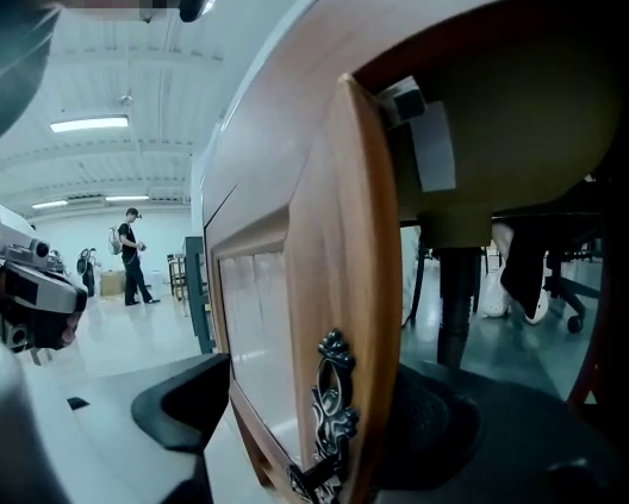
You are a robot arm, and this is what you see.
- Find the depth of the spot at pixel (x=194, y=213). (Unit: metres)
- 2.477 metres
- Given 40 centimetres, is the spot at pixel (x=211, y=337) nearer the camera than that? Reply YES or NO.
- NO
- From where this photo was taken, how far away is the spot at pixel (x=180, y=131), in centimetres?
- 221.0 centimetres
